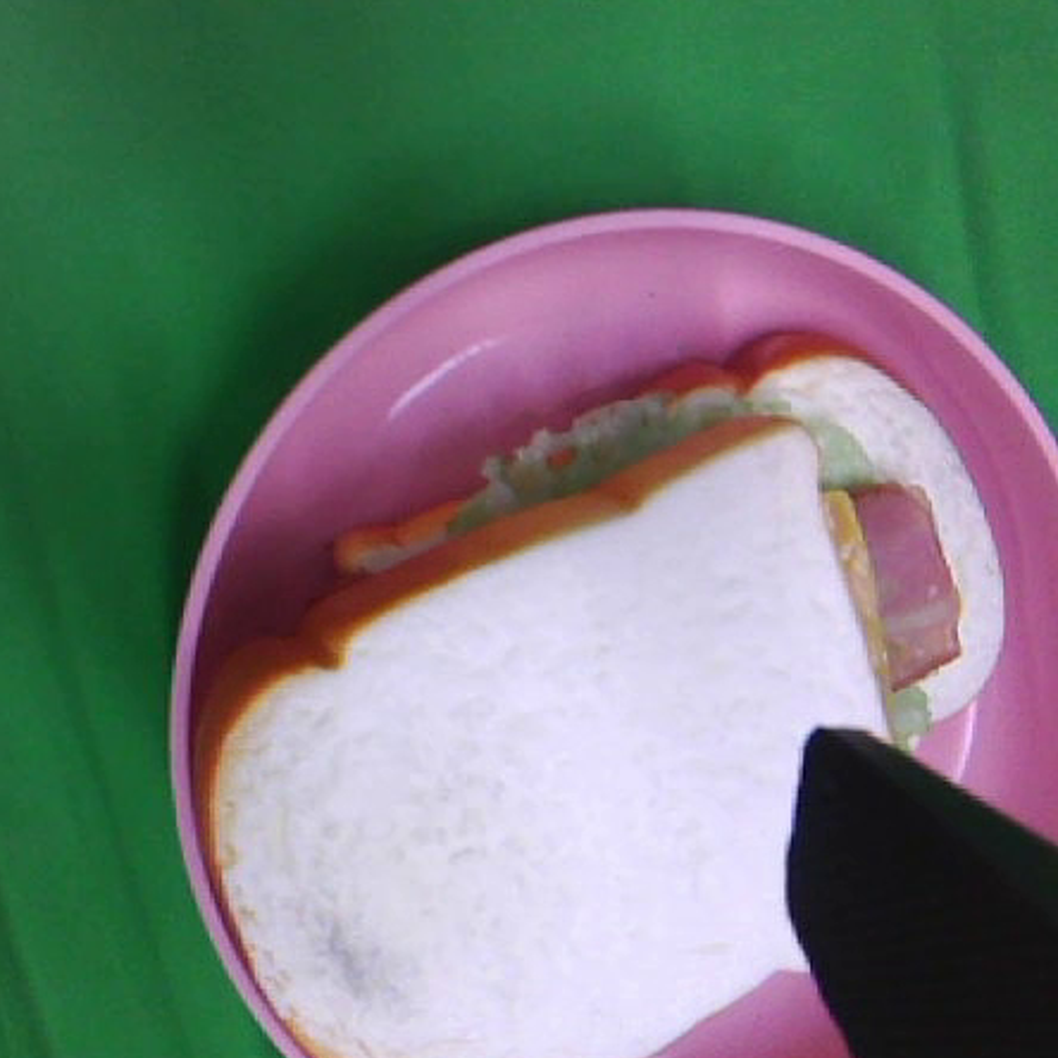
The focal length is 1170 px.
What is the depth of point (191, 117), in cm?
24.1
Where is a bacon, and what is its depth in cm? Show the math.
Position in the image: (913, 582)
Endpoints: (894, 485), (930, 669)
Size in pixels = sqrt((930 - 894)**2 + (669 - 485)**2) = 187 px
Physical size ~ 4.1 cm
Depth = focal length * physical size / size in pixels = 1170 * 4.1 / 187 = 25.7 cm
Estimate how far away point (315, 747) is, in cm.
21.6
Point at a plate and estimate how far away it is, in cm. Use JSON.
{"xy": [539, 327], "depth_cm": 25.2}
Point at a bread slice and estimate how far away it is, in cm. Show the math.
Position in the image: (501, 792)
Endpoints: (235, 933), (866, 661)
Size in pixels = sqrt((866 - 235)**2 + (933 - 661)**2) = 687 px
Physical size ~ 13.2 cm
Depth = focal length * physical size / size in pixels = 1170 * 13.2 / 687 = 22.5 cm
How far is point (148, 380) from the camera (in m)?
0.247
